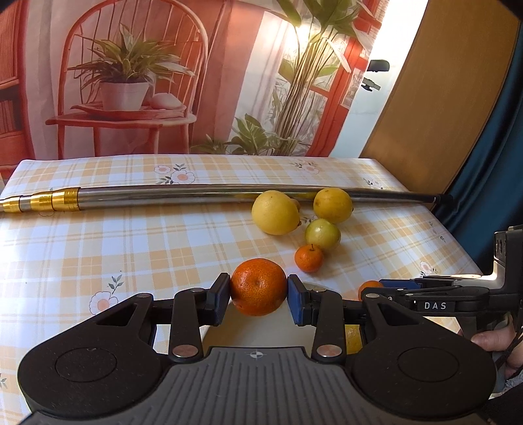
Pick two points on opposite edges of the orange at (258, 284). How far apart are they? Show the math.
Actual span ≈ 3.5 cm
Edges: (258, 258), (258, 315)
Span in pixels = 315 - 258 = 57 px
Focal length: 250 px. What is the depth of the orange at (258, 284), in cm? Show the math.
Depth = focal length · actual span / span in pixels = 250 · 3.5 / 57 = 15.4 cm
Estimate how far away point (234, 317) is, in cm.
20.9
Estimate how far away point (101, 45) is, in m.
0.402
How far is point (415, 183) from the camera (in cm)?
65.7
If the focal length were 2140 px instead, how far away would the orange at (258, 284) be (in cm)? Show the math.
Depth = focal length · actual span / span in pixels = 2140 · 3.5 / 57 = 131.4 cm
